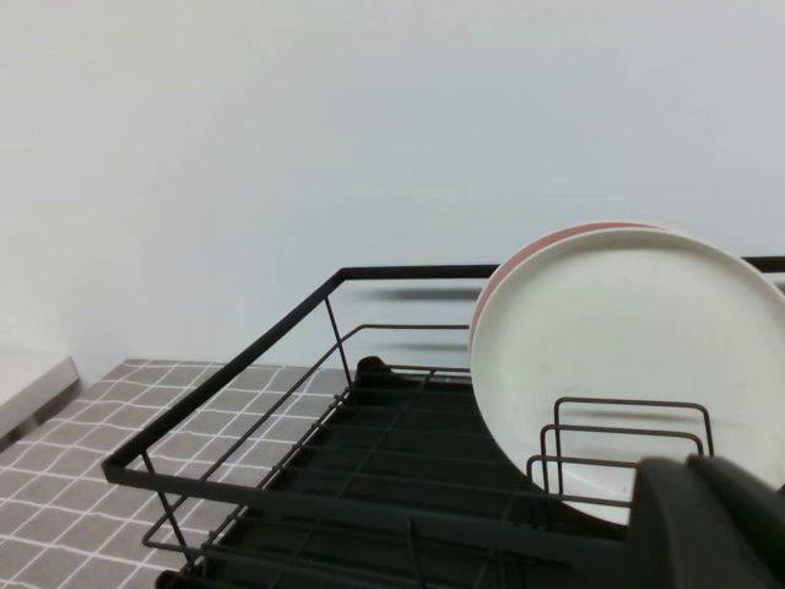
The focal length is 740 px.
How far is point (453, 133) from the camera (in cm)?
57.5
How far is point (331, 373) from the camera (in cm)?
74.2
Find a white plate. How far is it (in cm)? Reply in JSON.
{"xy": [615, 313], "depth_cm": 42.3}
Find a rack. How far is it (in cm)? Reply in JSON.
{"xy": [396, 493], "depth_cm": 52.8}
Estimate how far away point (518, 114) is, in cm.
54.6
